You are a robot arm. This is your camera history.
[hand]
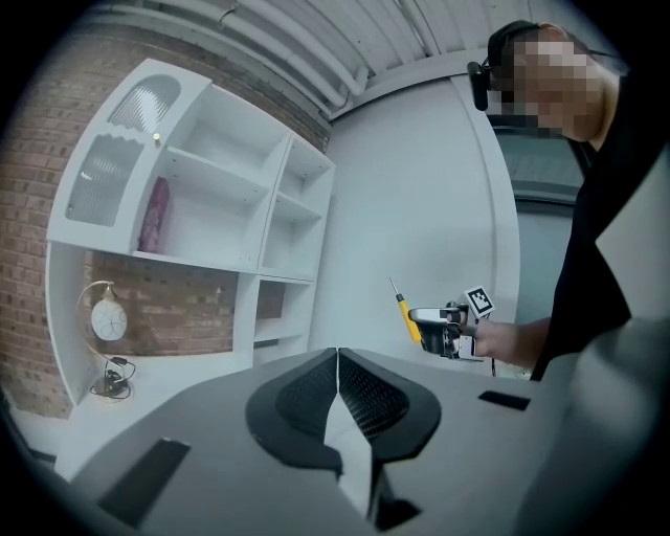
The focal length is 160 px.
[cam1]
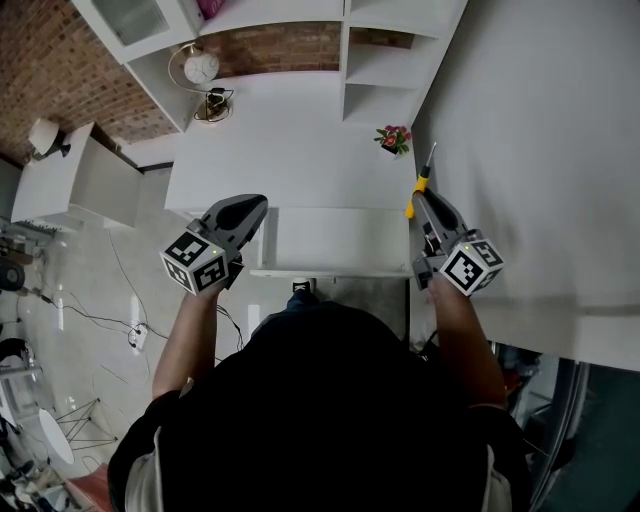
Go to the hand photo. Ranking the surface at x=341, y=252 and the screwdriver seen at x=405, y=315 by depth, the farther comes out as the surface at x=341, y=252.
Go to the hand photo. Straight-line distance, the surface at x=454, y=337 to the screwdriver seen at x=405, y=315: 11.6 centimeters.
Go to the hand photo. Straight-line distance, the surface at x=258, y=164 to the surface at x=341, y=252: 68.4 centimeters.
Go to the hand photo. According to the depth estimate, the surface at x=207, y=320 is 65.8 centimeters from the camera.
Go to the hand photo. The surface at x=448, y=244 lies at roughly 58.1 centimeters from the camera.
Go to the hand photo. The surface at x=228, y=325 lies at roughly 74.5 centimeters from the camera.
